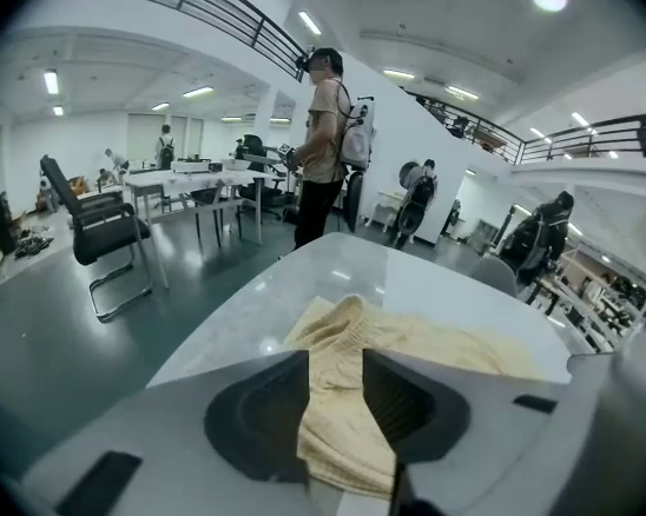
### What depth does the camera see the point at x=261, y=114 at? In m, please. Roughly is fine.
3.1

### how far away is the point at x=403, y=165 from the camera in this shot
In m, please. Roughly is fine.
3.2

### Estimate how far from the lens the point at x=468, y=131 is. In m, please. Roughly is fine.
3.5

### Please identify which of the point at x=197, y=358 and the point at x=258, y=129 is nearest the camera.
point at x=197, y=358

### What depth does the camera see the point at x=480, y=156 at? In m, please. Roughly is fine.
3.5

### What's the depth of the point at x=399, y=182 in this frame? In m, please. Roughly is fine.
3.3

